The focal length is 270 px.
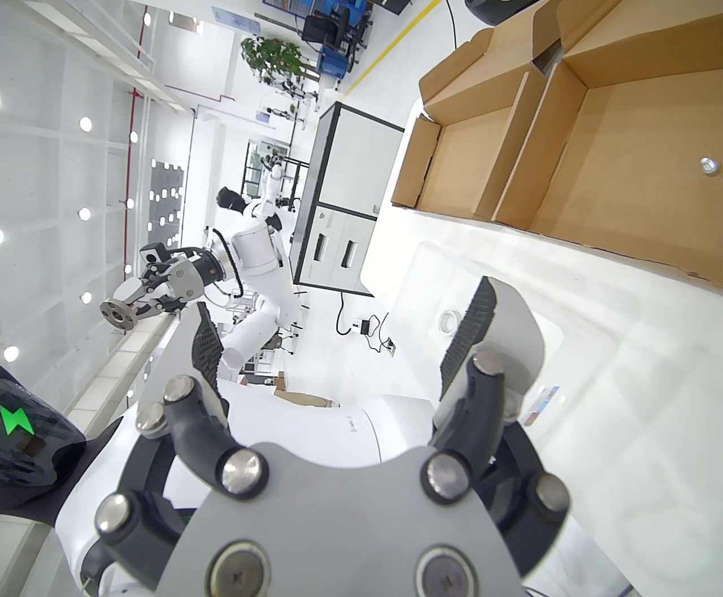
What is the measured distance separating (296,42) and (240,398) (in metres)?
5.28

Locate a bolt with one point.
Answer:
[706, 165]

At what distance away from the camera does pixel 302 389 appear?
4245mm

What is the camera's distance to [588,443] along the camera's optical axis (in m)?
0.27

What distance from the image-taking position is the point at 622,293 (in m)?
0.27

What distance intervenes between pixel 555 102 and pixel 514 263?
218 mm

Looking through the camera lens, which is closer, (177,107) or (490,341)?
(490,341)

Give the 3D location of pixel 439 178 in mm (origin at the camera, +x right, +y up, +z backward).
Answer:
(218, 258, -616)

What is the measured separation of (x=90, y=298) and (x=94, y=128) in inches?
110.83

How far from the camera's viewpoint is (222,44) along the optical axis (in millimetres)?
4866

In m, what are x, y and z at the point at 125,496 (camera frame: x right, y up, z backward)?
(-0.052, -0.049, -0.061)

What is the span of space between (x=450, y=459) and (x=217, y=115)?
22.868ft

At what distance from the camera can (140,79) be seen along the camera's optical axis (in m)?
4.27

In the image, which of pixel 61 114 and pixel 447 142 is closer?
pixel 447 142

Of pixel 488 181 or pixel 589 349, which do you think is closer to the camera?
pixel 589 349

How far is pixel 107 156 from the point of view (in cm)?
445.3

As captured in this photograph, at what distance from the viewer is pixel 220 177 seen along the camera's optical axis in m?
5.74

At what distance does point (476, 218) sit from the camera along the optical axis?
0.44 meters
